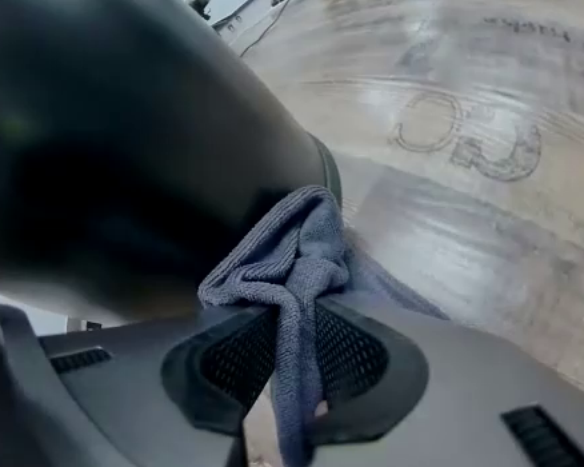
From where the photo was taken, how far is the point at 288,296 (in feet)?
0.33

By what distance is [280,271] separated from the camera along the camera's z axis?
0.349 feet

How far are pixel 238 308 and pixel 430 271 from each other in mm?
104

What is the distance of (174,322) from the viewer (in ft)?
0.23

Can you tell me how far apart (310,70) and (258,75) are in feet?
0.58

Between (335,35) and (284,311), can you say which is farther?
(335,35)

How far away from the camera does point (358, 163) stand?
0.491 feet

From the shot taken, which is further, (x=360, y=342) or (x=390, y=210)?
(x=390, y=210)

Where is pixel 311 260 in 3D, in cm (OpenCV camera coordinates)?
(1.0, 1.5, 10.8)

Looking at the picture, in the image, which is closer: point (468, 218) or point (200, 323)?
point (200, 323)

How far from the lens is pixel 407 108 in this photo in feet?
0.44

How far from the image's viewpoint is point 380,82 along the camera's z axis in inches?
6.12

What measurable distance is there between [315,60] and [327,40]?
61mm

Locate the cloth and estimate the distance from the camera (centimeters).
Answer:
(291, 250), 10.8 centimeters

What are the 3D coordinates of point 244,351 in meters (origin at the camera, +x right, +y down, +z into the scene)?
(-0.019, 0.049, 0.080)

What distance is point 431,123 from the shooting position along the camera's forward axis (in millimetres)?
118

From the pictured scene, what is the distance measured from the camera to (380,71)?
159 millimetres

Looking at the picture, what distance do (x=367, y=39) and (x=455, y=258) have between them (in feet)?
0.95
